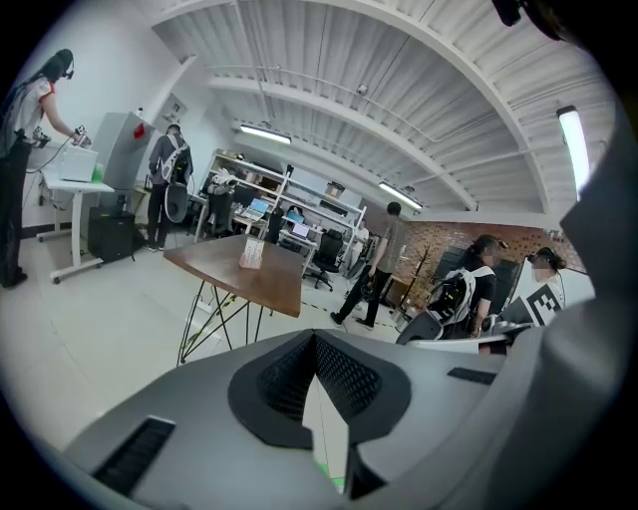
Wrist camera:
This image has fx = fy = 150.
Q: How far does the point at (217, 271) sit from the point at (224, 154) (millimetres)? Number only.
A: 3777
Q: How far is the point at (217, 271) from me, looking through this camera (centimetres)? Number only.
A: 54.4
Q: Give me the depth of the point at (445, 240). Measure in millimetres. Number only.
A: 2758
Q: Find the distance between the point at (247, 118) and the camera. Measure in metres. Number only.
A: 2.701
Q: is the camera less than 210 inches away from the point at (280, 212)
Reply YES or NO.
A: YES
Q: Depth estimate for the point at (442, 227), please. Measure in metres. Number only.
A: 2.945
